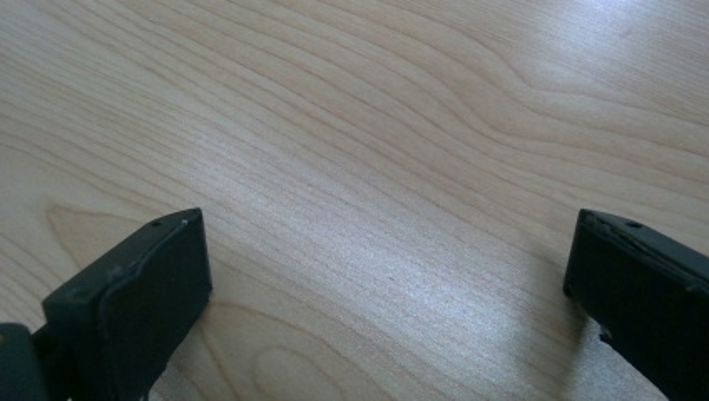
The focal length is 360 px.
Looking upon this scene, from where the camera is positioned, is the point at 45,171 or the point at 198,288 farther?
the point at 45,171

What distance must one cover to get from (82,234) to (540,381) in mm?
128

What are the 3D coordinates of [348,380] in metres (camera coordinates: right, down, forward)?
(-0.001, 0.043, 0.086)

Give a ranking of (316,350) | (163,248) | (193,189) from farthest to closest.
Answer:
(193,189) > (316,350) > (163,248)

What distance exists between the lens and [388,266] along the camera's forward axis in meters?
0.099

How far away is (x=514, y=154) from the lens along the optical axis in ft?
0.374

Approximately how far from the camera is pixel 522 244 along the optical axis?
0.101 metres

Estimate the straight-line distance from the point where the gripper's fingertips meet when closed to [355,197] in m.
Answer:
0.012

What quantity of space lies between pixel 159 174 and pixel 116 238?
22mm

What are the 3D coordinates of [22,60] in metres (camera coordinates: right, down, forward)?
(-0.123, -0.052, 0.134)

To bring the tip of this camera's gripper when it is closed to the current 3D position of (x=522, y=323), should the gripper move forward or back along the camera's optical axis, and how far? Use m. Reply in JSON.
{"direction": "back", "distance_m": 0.021}

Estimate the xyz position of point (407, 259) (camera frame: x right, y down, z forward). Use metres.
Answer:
(0.015, 0.016, 0.099)

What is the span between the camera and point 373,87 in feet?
0.416

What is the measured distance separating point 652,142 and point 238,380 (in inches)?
5.56

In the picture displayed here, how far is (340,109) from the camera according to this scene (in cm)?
12.3

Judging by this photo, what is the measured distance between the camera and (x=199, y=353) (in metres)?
0.089

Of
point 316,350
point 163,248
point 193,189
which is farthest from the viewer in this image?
point 193,189

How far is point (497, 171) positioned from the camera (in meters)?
0.111

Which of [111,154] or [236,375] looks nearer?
[236,375]

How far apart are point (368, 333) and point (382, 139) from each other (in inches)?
2.33

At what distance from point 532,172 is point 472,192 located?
21 millimetres

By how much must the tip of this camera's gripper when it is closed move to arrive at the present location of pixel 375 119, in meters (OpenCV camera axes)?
(-0.002, -0.033, 0.008)

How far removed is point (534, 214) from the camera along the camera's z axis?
0.105m

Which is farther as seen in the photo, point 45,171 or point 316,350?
point 45,171

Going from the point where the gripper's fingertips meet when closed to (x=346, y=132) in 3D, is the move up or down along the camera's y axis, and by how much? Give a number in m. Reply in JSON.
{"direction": "up", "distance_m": 0.028}

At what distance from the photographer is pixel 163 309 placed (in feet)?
0.218

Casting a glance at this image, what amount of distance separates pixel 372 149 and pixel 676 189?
9.2cm
